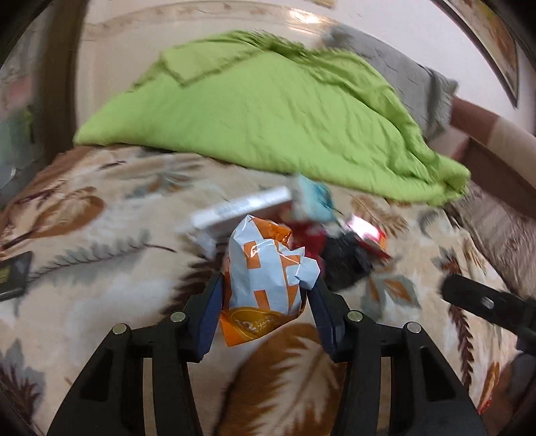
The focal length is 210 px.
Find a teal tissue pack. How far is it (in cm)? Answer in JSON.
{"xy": [312, 198], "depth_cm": 22.3}
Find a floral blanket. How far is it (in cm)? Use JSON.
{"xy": [100, 268], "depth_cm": 16.9}
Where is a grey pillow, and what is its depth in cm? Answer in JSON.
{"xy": [402, 74], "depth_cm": 54.3}
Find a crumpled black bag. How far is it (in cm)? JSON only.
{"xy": [345, 262], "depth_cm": 19.7}
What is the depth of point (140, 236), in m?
0.210
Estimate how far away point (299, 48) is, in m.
0.549
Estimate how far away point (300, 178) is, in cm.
22.5
